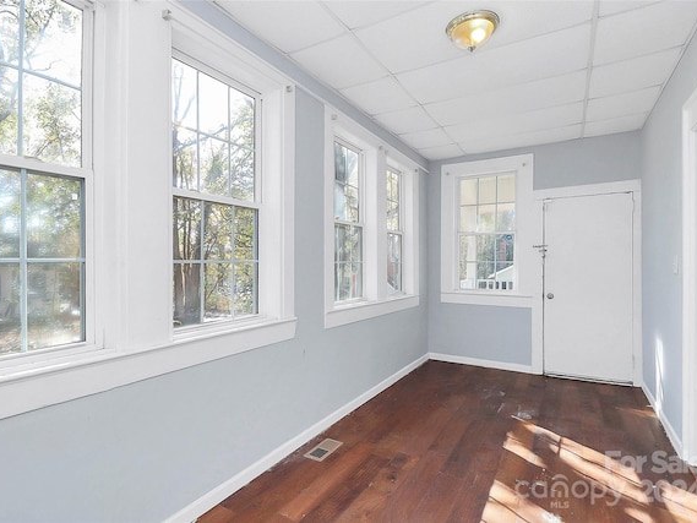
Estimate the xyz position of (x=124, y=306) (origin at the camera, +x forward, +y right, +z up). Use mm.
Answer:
(1606, -963, -195)

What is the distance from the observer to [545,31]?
7.34 feet

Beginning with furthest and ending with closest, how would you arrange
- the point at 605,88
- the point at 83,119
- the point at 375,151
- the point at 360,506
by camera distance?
the point at 375,151 > the point at 605,88 > the point at 360,506 > the point at 83,119

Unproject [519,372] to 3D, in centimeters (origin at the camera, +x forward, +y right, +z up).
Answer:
(446, 199, -129)

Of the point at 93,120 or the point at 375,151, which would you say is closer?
the point at 93,120

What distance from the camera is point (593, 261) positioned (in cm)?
415

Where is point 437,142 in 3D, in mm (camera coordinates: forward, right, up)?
(4276, 997, 1329)

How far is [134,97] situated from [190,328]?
1140 millimetres

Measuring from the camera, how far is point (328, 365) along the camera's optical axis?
9.77 ft

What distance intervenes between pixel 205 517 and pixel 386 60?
2894mm

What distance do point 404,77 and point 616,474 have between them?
2947mm

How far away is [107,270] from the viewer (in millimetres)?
1597

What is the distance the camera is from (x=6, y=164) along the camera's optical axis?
1.33 m

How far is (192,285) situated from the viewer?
2038 mm

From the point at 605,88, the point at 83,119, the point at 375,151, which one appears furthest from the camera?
the point at 375,151

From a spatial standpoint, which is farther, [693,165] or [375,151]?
[375,151]

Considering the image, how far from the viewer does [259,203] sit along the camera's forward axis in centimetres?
244

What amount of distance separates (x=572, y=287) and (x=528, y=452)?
2.29 meters

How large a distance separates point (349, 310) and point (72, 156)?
2.21 m

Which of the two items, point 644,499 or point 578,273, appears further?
point 578,273

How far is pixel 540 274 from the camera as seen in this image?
4396mm

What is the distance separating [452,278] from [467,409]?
1.91 metres

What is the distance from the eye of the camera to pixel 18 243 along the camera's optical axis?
1.38 meters
